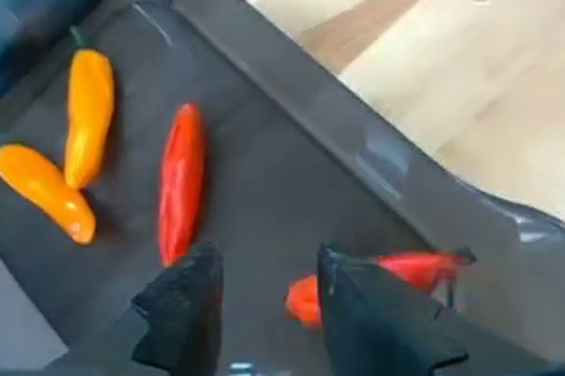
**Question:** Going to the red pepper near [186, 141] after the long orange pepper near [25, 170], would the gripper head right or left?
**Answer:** right

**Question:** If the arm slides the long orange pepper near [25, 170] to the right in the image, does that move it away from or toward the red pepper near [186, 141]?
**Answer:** toward

